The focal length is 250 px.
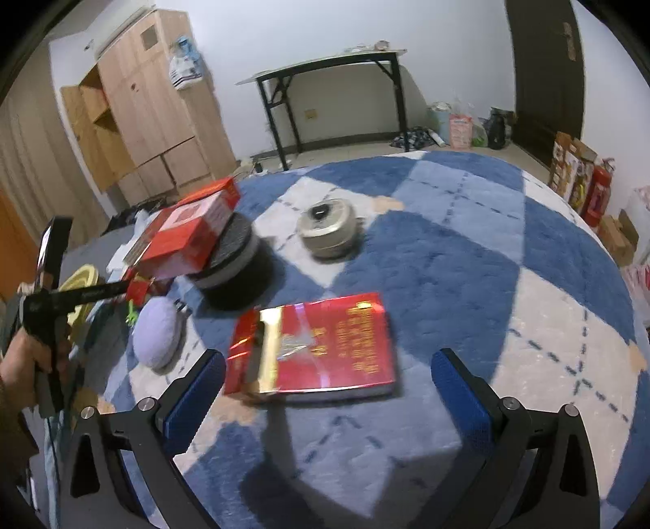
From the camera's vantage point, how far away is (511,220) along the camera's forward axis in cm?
20.3

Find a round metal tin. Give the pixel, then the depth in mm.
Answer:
(329, 232), 207 mm

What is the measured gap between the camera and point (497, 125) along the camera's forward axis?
1.298 metres

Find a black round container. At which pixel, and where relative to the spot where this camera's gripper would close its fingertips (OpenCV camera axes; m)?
(240, 277), offset (-0.073, -0.037, 0.065)

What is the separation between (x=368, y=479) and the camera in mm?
108

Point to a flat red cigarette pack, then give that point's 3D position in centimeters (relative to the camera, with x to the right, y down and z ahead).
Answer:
[325, 346], at (-0.2, 4.0, 14.3)

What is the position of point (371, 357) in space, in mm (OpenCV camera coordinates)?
(23, 44, 133)

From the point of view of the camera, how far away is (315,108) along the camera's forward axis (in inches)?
62.50

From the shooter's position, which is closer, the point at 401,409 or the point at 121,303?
the point at 401,409

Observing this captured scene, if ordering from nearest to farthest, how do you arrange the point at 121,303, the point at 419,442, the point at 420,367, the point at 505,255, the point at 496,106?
the point at 419,442, the point at 420,367, the point at 505,255, the point at 121,303, the point at 496,106

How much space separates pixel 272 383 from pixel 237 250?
0.103 meters

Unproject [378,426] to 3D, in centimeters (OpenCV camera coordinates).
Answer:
(2.9, 8.7, 12.8)

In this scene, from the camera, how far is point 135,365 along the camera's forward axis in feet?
0.646

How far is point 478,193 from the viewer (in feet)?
0.787

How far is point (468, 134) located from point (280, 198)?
173.7 cm

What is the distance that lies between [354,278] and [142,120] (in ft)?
6.847

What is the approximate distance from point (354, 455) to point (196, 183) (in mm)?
2036

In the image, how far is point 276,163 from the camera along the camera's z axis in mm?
1716

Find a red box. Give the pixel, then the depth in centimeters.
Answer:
[187, 232], 16.8 centimeters

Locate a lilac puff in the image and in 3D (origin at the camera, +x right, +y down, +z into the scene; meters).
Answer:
[159, 334], at (-0.154, 0.051, 0.187)

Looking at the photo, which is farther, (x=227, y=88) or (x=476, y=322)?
(x=227, y=88)

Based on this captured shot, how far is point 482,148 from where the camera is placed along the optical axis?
1423 mm
